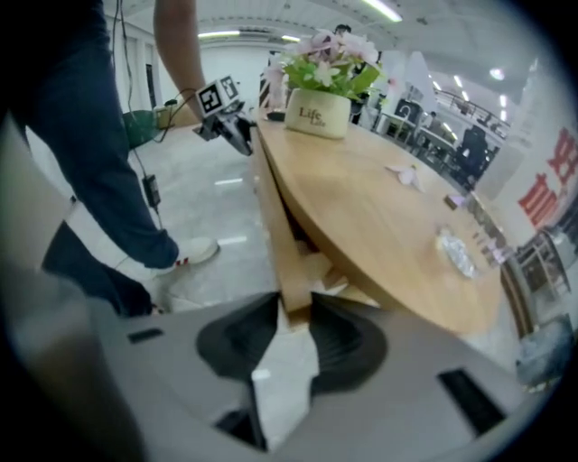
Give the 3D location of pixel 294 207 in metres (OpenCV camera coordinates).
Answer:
(0.002, -0.015, 0.098)

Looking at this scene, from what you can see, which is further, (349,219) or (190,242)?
(190,242)

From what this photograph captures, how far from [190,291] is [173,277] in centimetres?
10.8

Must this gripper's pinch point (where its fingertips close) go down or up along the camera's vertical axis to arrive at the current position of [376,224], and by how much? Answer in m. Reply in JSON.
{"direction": "up", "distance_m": 0.056}

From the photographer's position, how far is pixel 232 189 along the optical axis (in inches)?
33.14

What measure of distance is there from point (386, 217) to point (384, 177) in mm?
86

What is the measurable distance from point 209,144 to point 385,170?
190.3 centimetres

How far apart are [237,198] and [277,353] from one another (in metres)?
0.794

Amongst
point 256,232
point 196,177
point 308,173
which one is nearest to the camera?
point 308,173

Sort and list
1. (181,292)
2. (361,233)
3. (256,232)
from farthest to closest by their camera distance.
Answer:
(256,232) → (181,292) → (361,233)

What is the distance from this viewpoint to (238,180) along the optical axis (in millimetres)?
917

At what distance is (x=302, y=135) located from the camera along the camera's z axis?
0.214 meters

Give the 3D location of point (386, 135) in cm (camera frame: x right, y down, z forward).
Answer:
(241.8, -238.7, 269.4)

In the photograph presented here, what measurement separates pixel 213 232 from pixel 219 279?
247 millimetres

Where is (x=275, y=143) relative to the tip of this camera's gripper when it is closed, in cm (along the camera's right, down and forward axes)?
(-1.6, -16.8, 6.0)

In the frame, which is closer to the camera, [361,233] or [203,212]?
[361,233]

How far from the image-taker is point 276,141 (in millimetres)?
176

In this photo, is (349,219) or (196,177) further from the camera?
(196,177)

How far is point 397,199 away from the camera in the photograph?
0.389ft

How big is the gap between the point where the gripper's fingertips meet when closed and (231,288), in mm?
462

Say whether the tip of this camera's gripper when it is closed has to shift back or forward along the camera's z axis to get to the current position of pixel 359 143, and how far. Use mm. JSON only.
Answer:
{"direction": "forward", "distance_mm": 141}

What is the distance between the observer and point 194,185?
2.716ft

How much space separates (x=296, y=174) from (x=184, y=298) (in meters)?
0.600

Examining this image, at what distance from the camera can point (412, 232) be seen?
3.64 inches

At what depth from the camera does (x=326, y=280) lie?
179 mm

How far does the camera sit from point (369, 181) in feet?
0.430

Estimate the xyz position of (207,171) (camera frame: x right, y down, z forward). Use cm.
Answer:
(-69.7, -45.7, 95.4)
